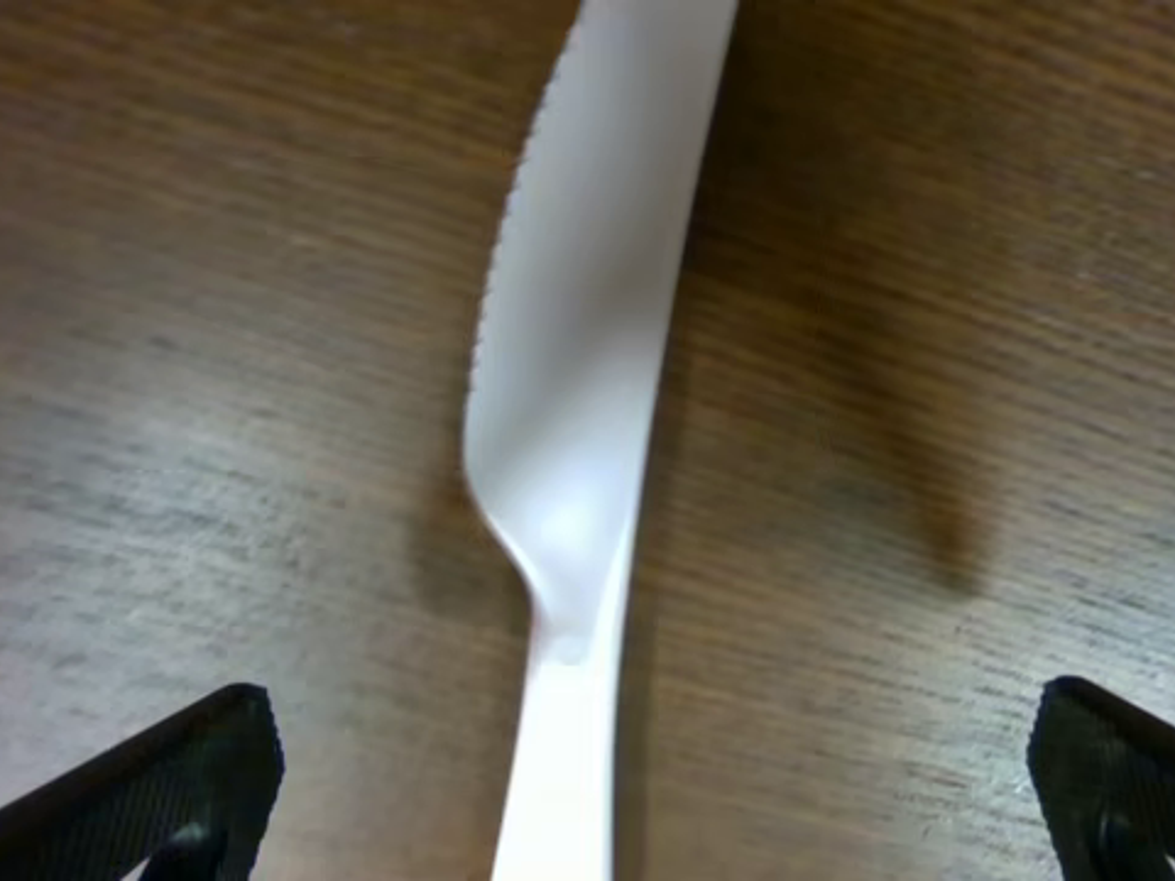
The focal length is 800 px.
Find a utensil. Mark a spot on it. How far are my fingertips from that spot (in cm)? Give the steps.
Where the fingertips would meet: pixel (653, 723), depth ~ 9.5 cm
Utensil: pixel (586, 270), depth ~ 9.3 cm
Ahead = object depth - fingertip depth = 9.3 - 9.5 = -0.2 cm
Right of the fingertips ~ -0.8 cm
Down from the fingertips ~ -5.4 cm
Total distance = sqrt(ahead**2 + right**2 + down**2) = sqrt((-0.2)**2 + (-0.8)**2 + (-5.4)**2) = 5.5 cm
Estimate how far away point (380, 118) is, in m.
0.088
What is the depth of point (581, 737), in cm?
11.8
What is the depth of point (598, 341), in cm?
9.6
